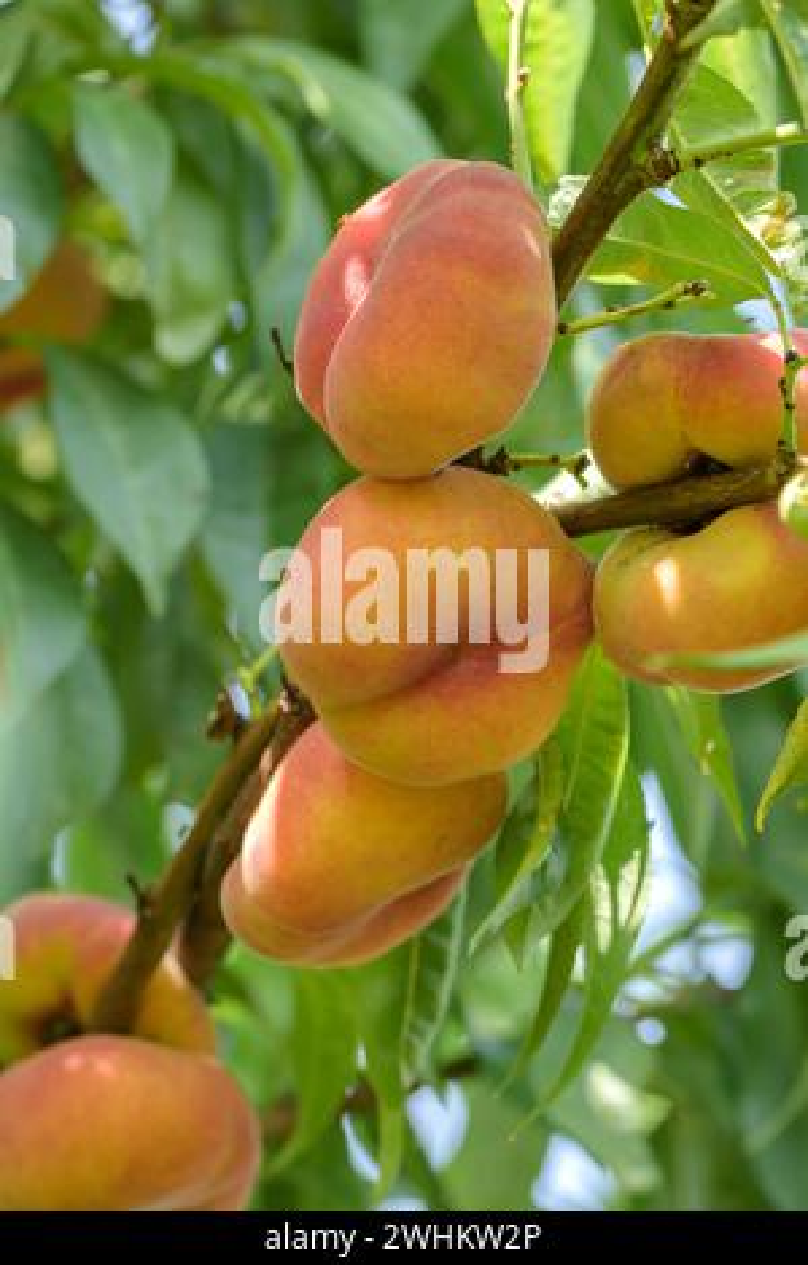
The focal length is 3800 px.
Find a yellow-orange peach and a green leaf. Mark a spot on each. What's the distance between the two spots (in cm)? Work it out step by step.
Yellow-orange peach: at (426, 318), depth ≈ 69.9 cm
Green leaf: at (610, 924), depth ≈ 81.1 cm
Gap across the image ≈ 12.7 cm
Depth gap = 81.1 - 69.9 = 11.2 cm
Total distance = √(gap across the image² + depth gap²) = √(12.7² + 11.2²) = 16.9 cm
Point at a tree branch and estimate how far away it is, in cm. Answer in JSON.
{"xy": [179, 884], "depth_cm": 84.4}
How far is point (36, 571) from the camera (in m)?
1.090
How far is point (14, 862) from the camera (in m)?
1.044
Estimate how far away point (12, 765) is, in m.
1.077
